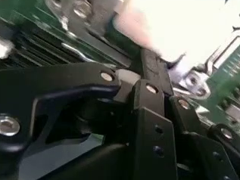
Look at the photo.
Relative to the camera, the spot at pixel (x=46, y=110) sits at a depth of 9 cm.
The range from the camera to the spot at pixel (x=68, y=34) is 16 cm.
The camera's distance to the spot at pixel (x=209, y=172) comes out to 8 cm.
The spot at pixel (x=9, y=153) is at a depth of 7 cm.
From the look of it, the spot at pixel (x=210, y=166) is 9 cm from the camera.
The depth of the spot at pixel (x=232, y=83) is 17 cm.
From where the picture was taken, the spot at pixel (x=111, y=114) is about 11 cm away.
